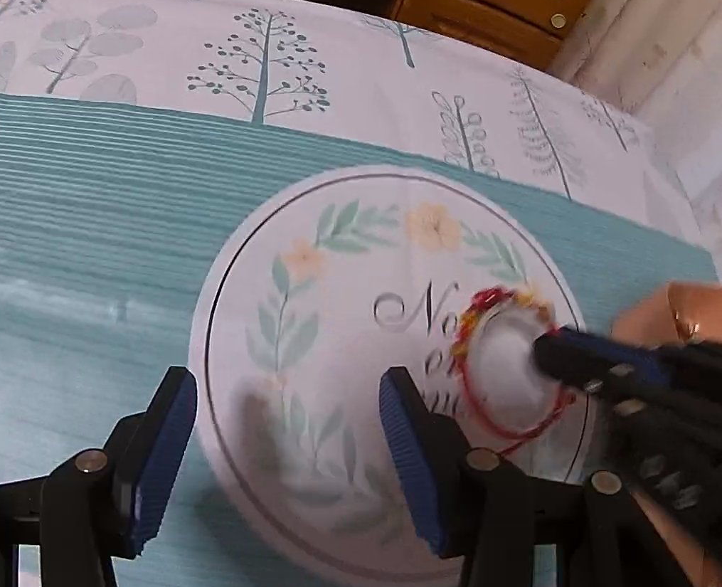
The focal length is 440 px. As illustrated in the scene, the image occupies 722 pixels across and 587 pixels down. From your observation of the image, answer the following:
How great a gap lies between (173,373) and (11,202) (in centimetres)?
13.7

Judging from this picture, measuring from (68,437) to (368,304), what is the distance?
136 millimetres

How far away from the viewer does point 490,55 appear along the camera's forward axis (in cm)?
32.9

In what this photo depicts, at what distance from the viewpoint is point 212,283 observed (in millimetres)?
174

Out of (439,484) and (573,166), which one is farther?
(573,166)

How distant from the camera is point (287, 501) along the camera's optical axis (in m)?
0.15

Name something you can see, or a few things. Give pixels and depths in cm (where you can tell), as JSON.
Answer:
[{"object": "tree-print cloth", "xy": [258, 72], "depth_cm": 23.4}, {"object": "bracelet", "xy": [486, 307]}]

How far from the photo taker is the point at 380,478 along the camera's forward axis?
0.536 ft

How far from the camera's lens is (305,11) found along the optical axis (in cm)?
27.9

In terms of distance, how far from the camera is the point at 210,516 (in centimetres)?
13.8

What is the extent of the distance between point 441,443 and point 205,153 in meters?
0.18

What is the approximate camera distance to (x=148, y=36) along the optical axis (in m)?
0.22

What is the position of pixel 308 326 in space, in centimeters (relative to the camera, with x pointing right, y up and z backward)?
(-2.2, -1.4, -18.0)

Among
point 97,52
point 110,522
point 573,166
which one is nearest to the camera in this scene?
point 110,522

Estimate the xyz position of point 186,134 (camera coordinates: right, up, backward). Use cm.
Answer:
(-8.8, 8.1, -20.1)

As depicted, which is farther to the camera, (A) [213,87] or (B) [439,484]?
(A) [213,87]

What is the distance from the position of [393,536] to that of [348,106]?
0.740ft

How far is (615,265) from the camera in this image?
26.3cm
